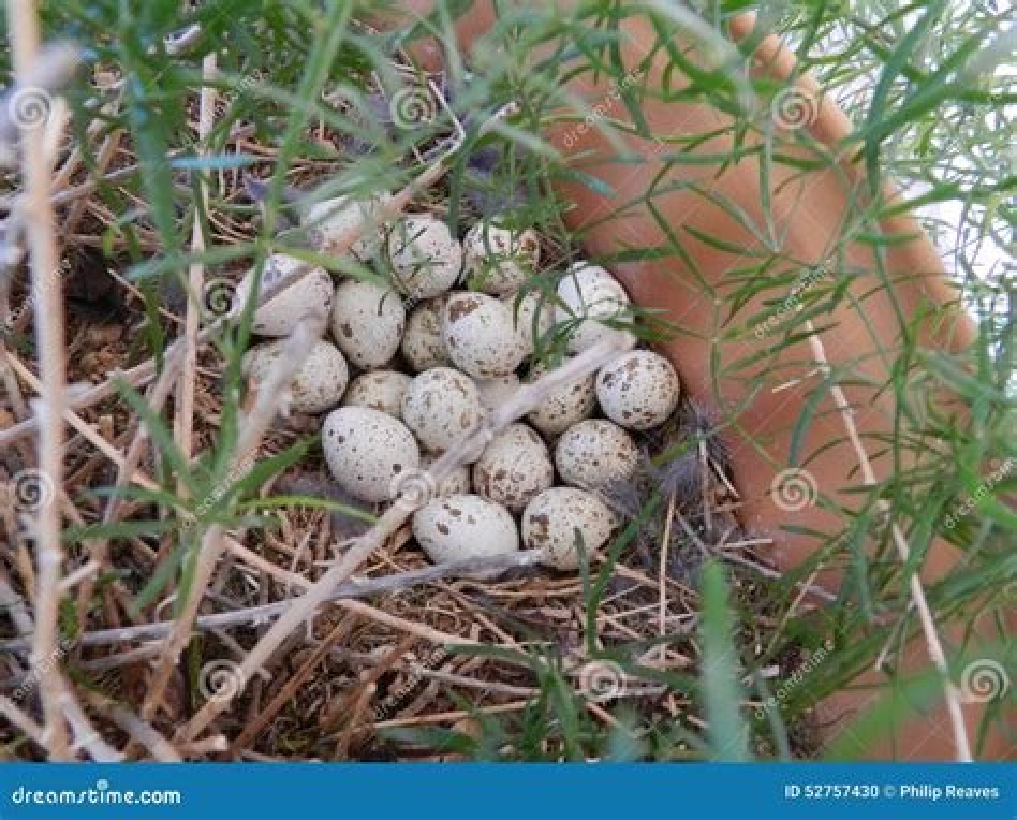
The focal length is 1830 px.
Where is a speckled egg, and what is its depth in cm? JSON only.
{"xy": [307, 376], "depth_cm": 52.9}
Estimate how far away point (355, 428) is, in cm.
52.4
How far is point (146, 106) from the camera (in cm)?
37.5
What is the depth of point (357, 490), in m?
0.526
